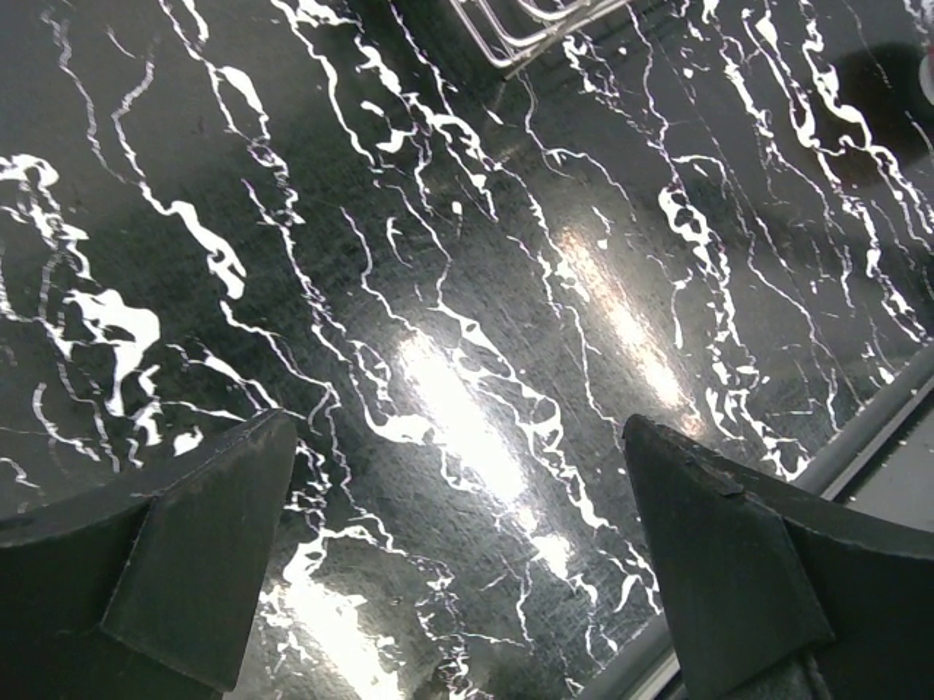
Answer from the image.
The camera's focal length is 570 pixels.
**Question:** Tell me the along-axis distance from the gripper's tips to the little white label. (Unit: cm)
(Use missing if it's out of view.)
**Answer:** missing

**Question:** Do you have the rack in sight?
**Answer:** yes

